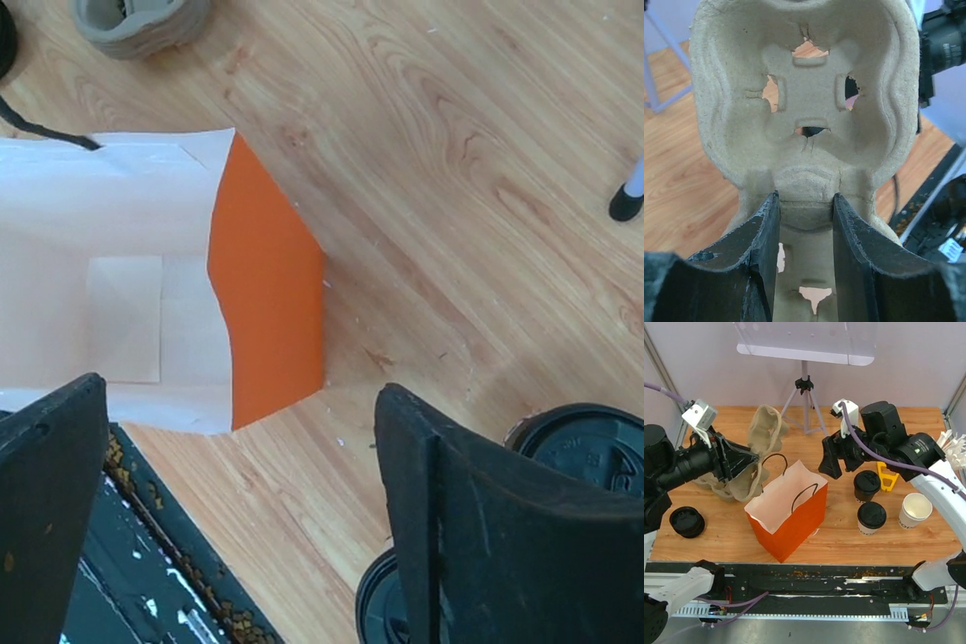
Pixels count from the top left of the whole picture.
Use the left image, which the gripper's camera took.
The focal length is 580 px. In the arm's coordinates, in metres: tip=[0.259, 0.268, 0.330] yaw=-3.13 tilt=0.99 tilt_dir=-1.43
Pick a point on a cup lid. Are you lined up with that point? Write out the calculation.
Cup lid: pixel (598, 450)
Spot straight below the gripper: (337, 379)
Gap right in the picture ≈ 0.149 m
Gap up in the picture ≈ -0.039 m
Picture right, in the arm's axes = (cos(yaw), sin(yaw)) = (cos(-3.13), sin(-3.13)) = (-1.000, -0.012)
Picture up, in the arm's axes = (-sin(yaw), cos(yaw)) = (0.012, -1.000)
Move = gap right × picture right + gap up × picture up = 0.149 × (-1.000, -0.012) + (-0.039) × (0.012, -1.000) = (-0.149, 0.037) m
Target = tip + move = (0.259, 0.268) + (-0.149, 0.037) = (0.110, 0.305) m
Distance to move = √((-0.149)² + 0.037²) = 0.154 m
Lined up (within 0.02 m)? 0.154 ≥ 0.02, so no
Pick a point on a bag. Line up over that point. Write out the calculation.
Bag: pixel (6, 281)
Spot straight below the gripper: (337, 379)
Gap right in the picture ≈ -0.126 m
Gap up in the picture ≈ 0.046 m
Picture right, in the arm's axes = (cos(yaw), sin(yaw)) = (cos(-3.13), sin(-3.13)) = (-1.000, -0.012)
Picture up, in the arm's axes = (-sin(yaw), cos(yaw)) = (0.012, -1.000)
Move = gap right × picture right + gap up × picture up = -0.126 × (-1.000, -0.012) + 0.046 × (0.012, -1.000) = (0.127, -0.044) m
Target = tip + move = (0.259, 0.268) + (0.127, -0.044) = (0.386, 0.224) m
Distance to move = √(0.127² + (-0.044)²) = 0.134 m
Lined up before the move (within 0.02 m)? 0.134 ≥ 0.02, so no
